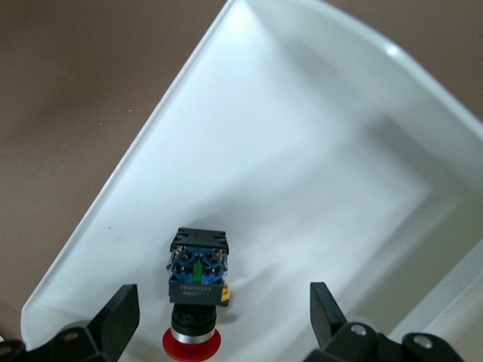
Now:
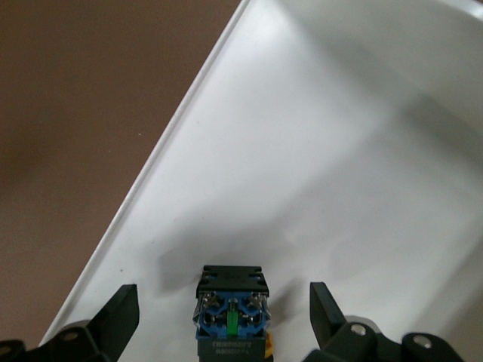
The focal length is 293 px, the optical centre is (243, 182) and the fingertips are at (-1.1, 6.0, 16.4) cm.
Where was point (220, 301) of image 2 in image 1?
[188, 254]
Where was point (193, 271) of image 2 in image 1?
[169, 231]
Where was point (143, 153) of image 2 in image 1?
[132, 129]
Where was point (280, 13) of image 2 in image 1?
[255, 23]
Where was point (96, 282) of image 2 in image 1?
[88, 236]
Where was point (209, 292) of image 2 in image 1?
[180, 246]
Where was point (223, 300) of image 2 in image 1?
[191, 254]
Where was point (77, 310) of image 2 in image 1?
[69, 260]
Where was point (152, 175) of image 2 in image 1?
[139, 150]
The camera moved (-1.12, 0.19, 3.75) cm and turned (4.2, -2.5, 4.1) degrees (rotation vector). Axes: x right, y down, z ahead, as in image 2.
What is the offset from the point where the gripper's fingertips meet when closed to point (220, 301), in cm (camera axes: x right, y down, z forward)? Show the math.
In image 1: (188, 254)
Lens distortion: small
With the camera's turn undone = (188, 254) rotated by (-4.2, 2.5, -4.1) degrees = (206, 280)
Shift in y = 280 - 301 = -21 px
Pixels from centre = 280 - 182 = 98 px
Depth = (focal length · move down - pixels from centre · move ahead) / shift = (293 · 0.19 - 98 · 3.75) / (-21) = (55.67 - 367.5) / (-21) = -311.83 / (-21) = 14.8 cm
Right of the camera = (x - centre x) · depth / focal length = (220 - 243) · 14.8 / 293 = -1.2 cm
Down from the camera = (y - centre y) · depth / focal length = (301 - 182) · 14.8 / 293 = 6.0 cm
From the fingertips = (right, down, depth) - fingertips = (-1.2, 6.0, 14.8) - (-1.1, 6.0, 16.4) = (-0.1, 0.0, -1.6) cm
Would the fingertips close on that exact spot? yes
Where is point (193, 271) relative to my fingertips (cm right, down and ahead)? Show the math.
In image 1: (169, 231)
Lens distortion: small
With the camera's turn undone = (169, 231) rotated by (-4.2, 2.5, -4.1) degrees = (186, 258)
Shift in y = 258 - 271 = -13 px
Pixels from centre = 258 - 182 = 76 px
Depth = (focal length · move down - pixels from centre · move ahead) / shift = (293 · 0.19 - 76 · 3.75) / (-13) = (55.67 - 285) / (-13) = -229.33 / (-13) = 17.6 cm
Right of the camera = (x - centre x) · depth / focal length = (193 - 243) · 17.6 / 293 = -3.0 cm
Down from the camera = (y - centre y) · depth / focal length = (271 - 182) · 17.6 / 293 = 5.3 cm
From the fingertips = (right, down, depth) - fingertips = (-3.0, 5.3, 17.6) - (-1.1, 6.0, 16.4) = (-1.9, -0.7, 1.2) cm
Would the fingertips close on that exact spot? maybe
